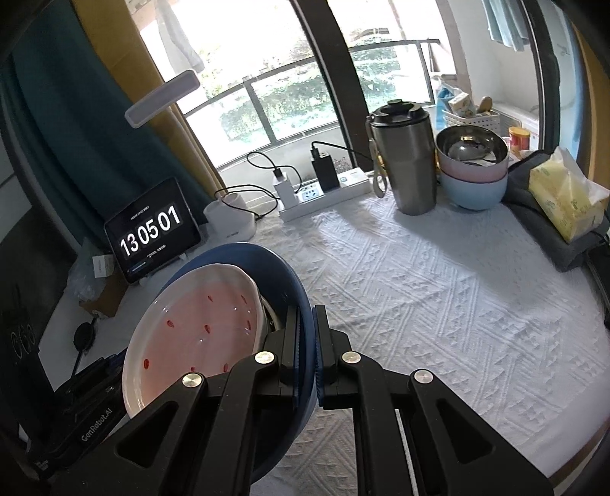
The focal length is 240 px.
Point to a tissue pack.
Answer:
[568, 198]

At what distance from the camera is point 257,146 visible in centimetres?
188.1

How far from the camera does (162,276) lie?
0.468 metres

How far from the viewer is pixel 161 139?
38.9 centimetres

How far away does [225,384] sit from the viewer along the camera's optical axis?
6.9cm

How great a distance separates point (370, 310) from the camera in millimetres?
256

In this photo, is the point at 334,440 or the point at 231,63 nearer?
the point at 334,440

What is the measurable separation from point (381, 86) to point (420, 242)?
1.950 metres

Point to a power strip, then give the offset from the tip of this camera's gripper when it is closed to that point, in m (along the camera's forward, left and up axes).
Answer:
(324,195), offset (0.303, -0.042, 0.138)

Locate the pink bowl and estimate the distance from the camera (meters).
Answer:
[198, 321], 0.167 meters

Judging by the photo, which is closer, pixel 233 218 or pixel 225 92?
pixel 233 218

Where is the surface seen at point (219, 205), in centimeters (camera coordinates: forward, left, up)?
(46.2, 17.1, 9.2)

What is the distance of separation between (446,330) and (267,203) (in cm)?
44.4

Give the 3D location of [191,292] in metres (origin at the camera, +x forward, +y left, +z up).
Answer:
(0.162, 0.083, -0.032)

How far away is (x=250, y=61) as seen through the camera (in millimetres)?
1371

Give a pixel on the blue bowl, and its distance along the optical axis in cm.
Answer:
(282, 275), 13.0 cm

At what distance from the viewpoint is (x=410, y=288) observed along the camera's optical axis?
25.4 cm

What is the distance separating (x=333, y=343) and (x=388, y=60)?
86.81 inches

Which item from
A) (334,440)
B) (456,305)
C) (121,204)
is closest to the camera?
(334,440)

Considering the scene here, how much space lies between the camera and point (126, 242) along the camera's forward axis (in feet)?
1.508

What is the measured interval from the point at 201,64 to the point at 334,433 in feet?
4.451

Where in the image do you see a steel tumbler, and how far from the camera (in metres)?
[404,160], 0.281 metres
